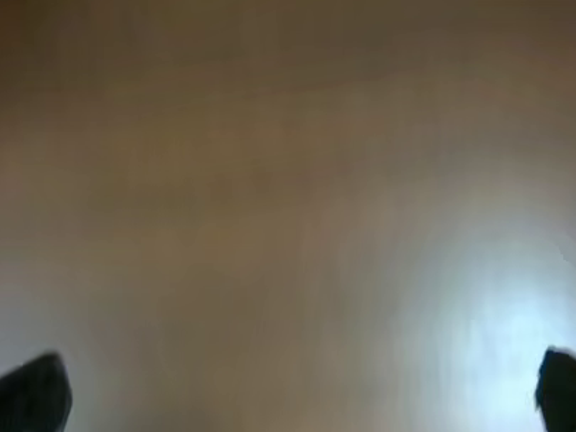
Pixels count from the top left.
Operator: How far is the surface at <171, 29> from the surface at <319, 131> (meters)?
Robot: 0.101 meters
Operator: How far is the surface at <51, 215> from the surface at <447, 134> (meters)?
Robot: 0.243 meters
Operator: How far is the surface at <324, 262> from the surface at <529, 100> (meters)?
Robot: 0.153 meters
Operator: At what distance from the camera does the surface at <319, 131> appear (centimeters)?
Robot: 26.9 centimeters
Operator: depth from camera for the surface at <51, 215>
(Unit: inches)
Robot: 11.2 inches
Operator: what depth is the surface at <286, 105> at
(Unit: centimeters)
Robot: 26.5 centimeters
